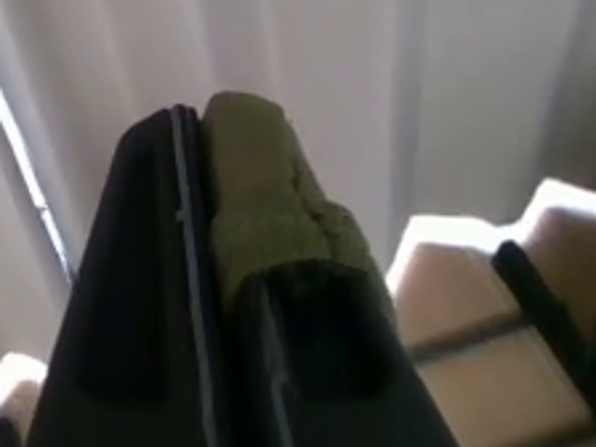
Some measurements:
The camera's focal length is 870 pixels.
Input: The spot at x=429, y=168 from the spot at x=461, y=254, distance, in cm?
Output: The distance is about 18.3 cm.
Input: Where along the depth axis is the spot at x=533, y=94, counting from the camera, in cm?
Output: It's 108.3 cm away.
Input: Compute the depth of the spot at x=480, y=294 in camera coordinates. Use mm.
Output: Roughly 1245 mm.
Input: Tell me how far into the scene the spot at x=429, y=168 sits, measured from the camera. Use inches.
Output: Approximately 45.0 in.
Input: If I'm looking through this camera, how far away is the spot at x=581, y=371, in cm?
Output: 116.3 cm from the camera.
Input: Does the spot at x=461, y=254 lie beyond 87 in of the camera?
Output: no
